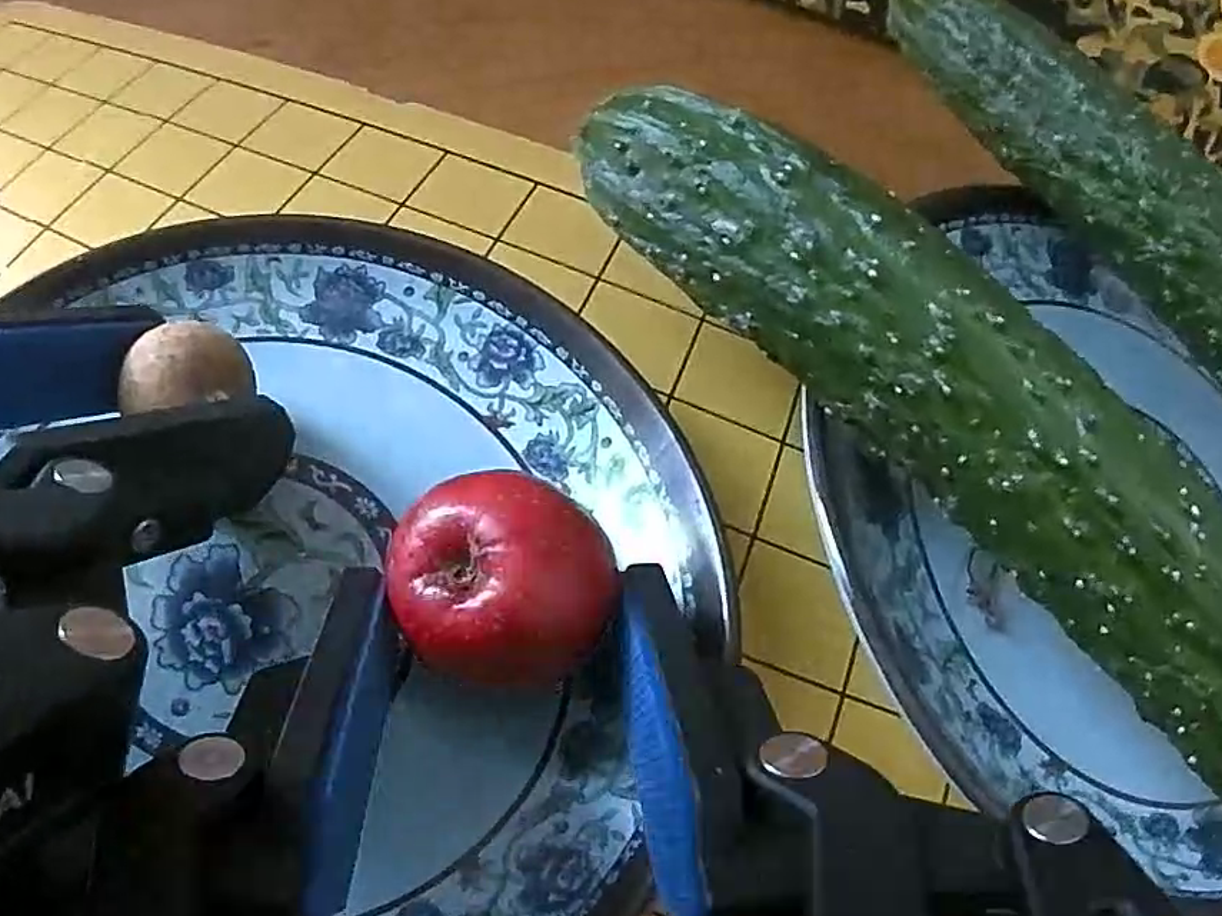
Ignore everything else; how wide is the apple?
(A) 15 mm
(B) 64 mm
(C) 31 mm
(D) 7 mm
C
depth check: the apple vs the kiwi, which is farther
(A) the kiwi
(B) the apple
A
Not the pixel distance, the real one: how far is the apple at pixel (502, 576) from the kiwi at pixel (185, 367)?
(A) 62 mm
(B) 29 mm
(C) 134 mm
A
